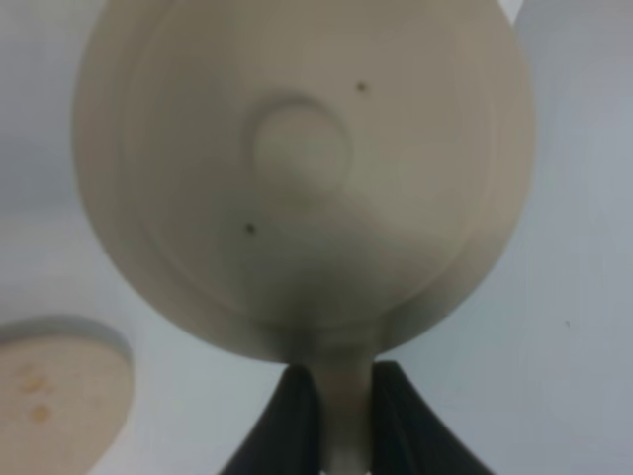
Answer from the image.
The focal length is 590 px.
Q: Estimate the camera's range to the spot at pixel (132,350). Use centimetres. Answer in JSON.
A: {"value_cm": 26.4}
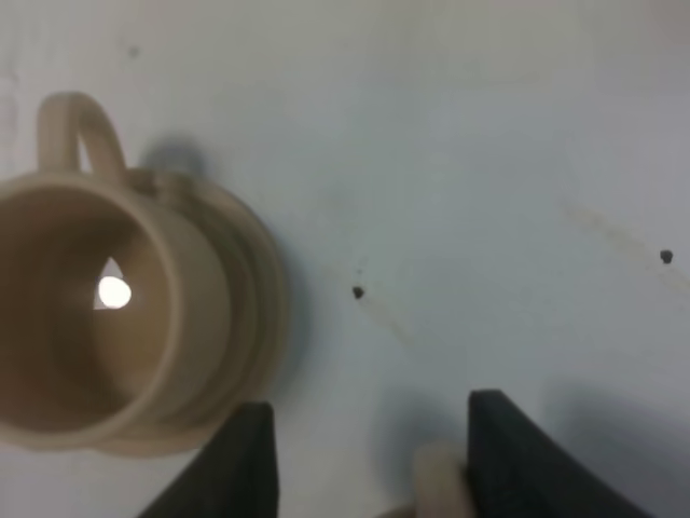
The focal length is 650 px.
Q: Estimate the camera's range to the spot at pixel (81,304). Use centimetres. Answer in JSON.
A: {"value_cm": 16.6}
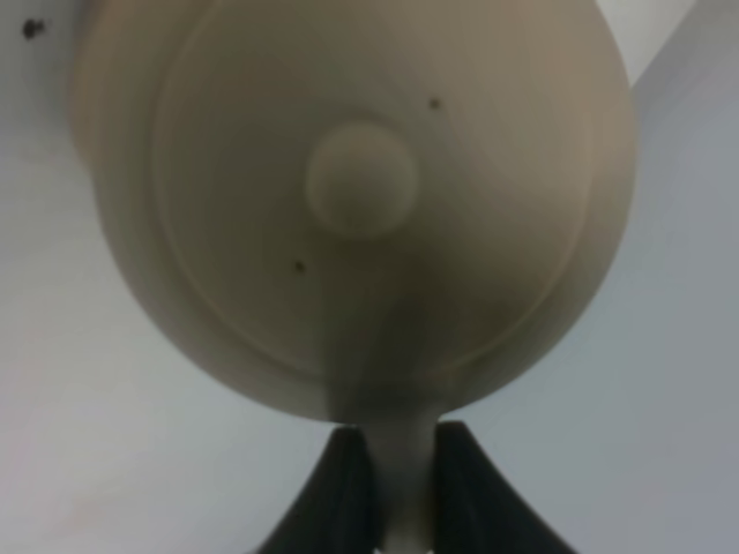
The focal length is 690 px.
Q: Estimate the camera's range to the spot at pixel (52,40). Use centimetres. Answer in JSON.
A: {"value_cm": 17.1}
